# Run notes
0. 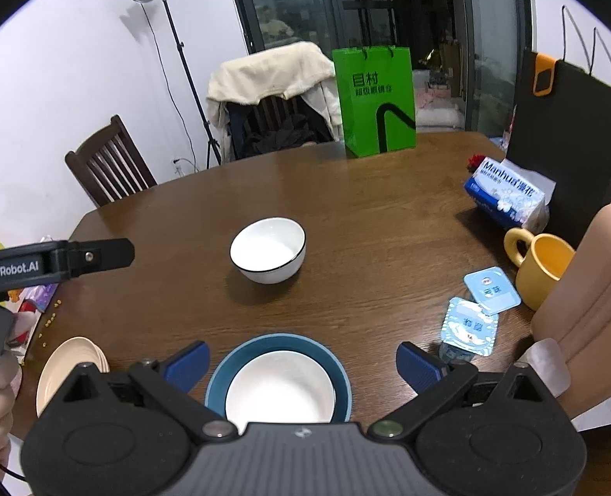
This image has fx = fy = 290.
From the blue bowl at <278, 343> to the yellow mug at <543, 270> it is 35.1 centimeters.
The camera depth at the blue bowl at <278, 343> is 29.8 centimeters.
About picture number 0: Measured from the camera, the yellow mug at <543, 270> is 28.3 centimeters away.
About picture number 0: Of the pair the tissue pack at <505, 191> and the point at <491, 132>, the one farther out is the point at <491, 132>.
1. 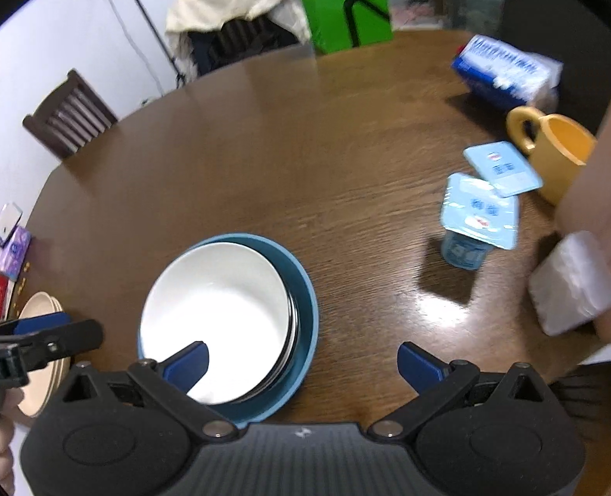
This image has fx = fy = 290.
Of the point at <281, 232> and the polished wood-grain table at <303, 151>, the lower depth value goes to the point at <281, 232>.
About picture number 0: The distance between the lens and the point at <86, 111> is 84.6 centimeters.
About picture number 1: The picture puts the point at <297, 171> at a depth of 34.7 centimeters.
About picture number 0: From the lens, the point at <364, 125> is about 63.9 centimeters away.
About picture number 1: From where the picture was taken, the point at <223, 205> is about 34.7 centimeters away.
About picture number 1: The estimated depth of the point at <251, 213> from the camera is 32.8 centimeters.
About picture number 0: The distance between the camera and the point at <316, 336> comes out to 36.8 centimeters.
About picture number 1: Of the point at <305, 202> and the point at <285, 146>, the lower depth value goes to the point at <305, 202>.
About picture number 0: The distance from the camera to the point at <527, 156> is 40.0 centimeters.
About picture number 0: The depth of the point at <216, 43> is 144.0 centimeters.
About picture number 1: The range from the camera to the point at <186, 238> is 33.5 centimeters.
